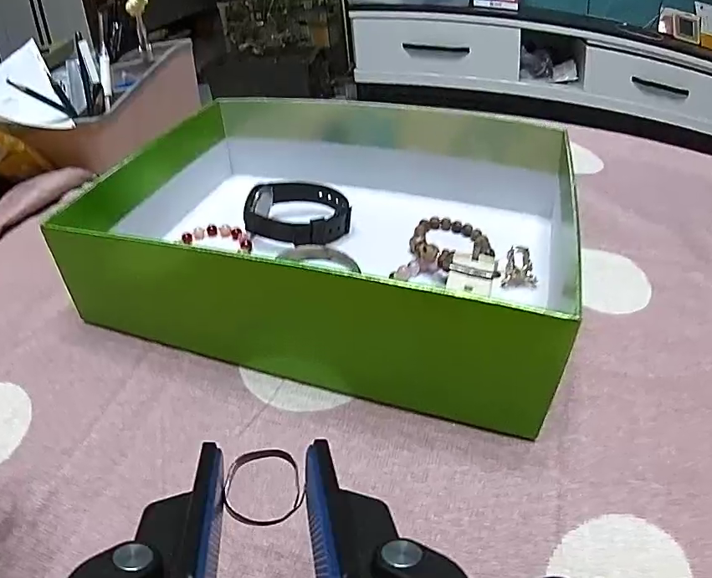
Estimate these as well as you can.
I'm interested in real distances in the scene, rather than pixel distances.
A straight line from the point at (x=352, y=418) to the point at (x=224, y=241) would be 17.9 centimetres long.
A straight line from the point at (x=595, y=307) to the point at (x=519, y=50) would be 161.8 centimetres long.
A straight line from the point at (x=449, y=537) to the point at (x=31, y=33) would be 316.1 centimetres long.
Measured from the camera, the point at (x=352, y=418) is 23.5 centimetres away.
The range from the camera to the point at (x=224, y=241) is 35.7 centimetres.
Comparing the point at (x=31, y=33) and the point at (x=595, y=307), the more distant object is the point at (x=31, y=33).
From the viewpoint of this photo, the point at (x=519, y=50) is 160.4 centimetres away.
